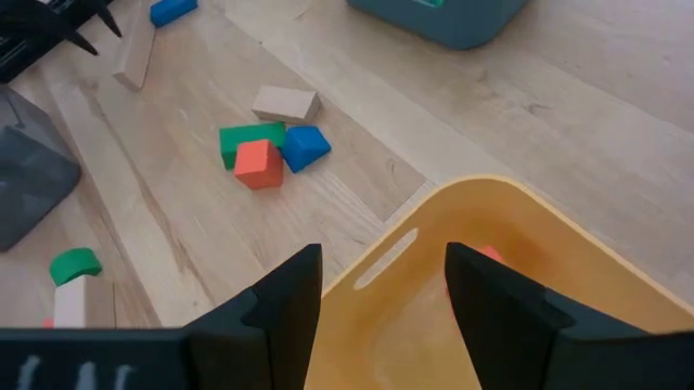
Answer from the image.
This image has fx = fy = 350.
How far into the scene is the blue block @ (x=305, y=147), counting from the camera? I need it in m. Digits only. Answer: 0.291
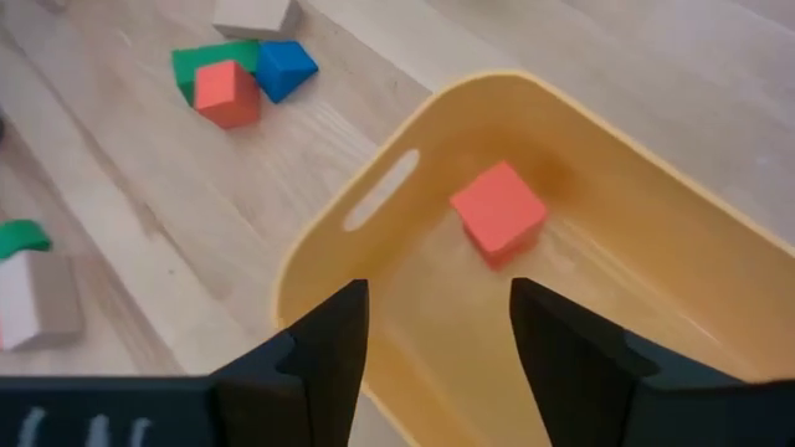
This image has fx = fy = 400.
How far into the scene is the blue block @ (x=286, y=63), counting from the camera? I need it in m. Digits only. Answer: 0.261
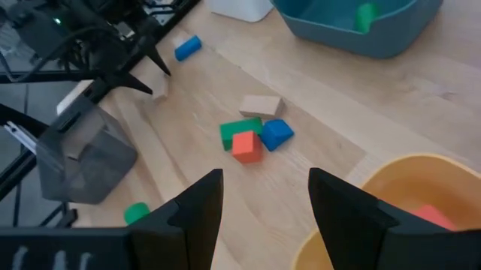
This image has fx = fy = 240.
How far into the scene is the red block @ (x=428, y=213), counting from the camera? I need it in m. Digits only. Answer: 0.171
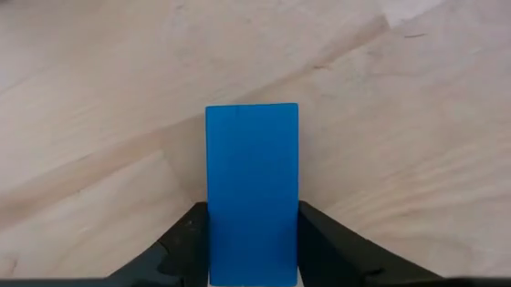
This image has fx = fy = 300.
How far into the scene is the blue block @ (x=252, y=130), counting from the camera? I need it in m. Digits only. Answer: 0.083
